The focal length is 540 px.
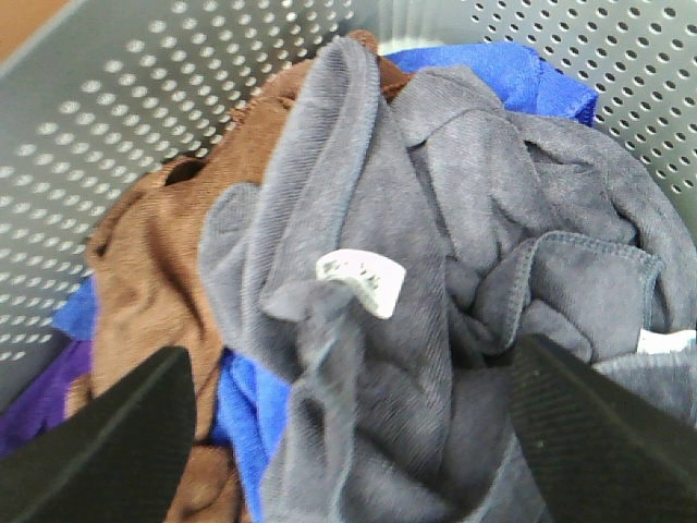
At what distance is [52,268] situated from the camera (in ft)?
0.80

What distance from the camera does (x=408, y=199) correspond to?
23.2cm

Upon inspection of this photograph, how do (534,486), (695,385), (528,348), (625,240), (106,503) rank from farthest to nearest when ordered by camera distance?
(625,240) > (695,385) > (534,486) > (528,348) > (106,503)

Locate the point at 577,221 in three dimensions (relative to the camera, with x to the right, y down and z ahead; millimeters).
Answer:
(107, -7, 251)

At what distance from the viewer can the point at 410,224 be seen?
232 mm

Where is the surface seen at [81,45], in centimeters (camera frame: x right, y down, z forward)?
(-8.4, -6.1, 17.2)

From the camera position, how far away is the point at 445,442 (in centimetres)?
20.4

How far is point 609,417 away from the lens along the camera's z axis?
0.08 metres

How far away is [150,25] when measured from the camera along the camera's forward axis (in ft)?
0.62

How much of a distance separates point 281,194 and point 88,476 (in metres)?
0.15

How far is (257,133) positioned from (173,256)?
0.07m

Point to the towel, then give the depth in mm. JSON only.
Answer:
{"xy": [457, 263], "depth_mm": 250}

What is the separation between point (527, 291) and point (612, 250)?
0.04 m

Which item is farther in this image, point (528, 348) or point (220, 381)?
point (220, 381)

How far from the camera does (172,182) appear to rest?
25.8 cm

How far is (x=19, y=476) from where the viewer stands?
0.07 m

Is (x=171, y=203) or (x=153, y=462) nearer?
(x=153, y=462)

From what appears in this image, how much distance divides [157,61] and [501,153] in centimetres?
14.8

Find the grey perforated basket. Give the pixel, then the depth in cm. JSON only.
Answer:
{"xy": [121, 98], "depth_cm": 20.4}
